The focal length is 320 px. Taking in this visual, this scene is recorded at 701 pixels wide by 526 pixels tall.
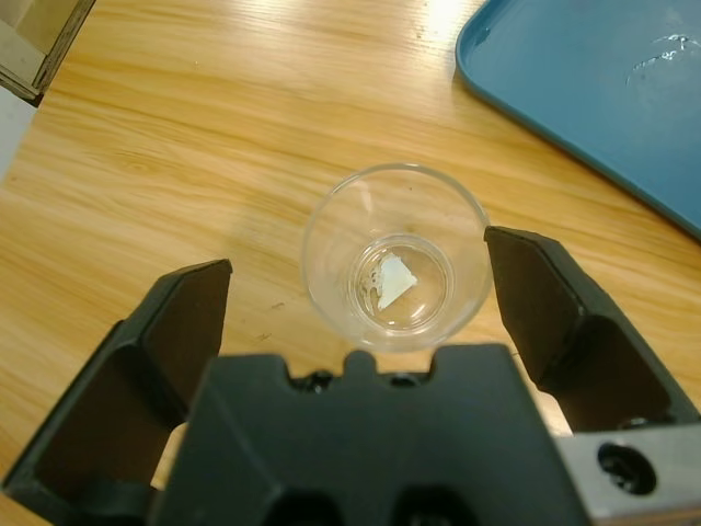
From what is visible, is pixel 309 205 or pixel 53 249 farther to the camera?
pixel 53 249

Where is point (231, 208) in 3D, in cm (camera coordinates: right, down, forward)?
(-8.9, -5.3, 23.0)

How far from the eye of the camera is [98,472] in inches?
2.40

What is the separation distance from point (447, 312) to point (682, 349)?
0.123m

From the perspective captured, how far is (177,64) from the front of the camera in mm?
259

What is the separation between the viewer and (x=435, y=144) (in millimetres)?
210

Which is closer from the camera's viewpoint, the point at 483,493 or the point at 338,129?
the point at 483,493

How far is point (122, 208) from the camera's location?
0.811 ft

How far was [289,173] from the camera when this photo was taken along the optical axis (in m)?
0.226

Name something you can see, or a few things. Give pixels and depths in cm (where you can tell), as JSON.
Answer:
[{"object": "teal tray", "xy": [592, 88], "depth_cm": 19.7}, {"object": "small clear glass", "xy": [393, 258]}]

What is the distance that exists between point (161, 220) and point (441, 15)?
24.7 centimetres

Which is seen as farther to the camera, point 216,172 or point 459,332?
point 216,172

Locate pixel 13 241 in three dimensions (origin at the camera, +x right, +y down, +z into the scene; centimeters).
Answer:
(-28.8, -3.6, 26.4)

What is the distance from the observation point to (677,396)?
5.6 cm

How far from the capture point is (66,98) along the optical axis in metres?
0.277

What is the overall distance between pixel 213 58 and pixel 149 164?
0.319ft

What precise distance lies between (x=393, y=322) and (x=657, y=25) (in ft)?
0.835

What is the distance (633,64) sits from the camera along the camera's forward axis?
7.67 inches
